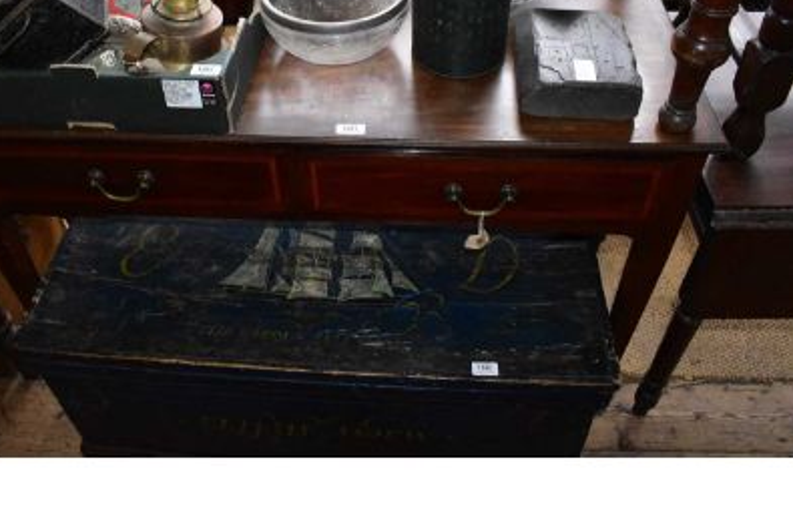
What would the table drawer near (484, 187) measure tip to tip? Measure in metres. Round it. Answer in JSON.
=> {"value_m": 0.50}
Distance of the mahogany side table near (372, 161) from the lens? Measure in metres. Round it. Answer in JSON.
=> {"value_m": 1.66}
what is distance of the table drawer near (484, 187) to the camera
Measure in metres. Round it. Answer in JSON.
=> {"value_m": 1.67}
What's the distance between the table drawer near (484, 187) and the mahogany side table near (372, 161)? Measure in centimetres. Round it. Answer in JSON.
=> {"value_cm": 17}
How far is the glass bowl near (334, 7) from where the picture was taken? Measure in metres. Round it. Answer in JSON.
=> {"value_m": 1.77}
